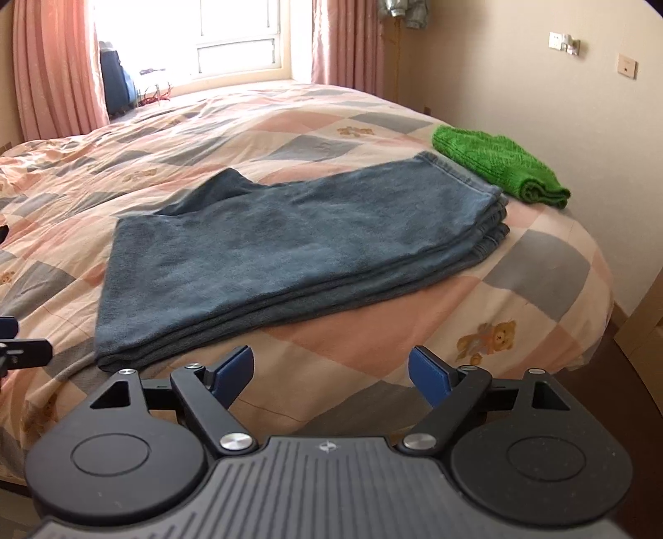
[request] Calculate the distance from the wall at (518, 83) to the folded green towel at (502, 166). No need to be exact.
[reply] Best guess: 132 centimeters.
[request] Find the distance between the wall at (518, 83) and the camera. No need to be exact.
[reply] 117 centimeters.
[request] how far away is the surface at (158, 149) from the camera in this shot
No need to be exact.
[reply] Looks like 65 centimeters.
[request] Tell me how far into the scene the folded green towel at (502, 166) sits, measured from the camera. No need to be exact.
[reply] Roughly 45 centimeters.
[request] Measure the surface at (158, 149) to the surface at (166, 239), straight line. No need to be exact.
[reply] 51 centimeters or so.
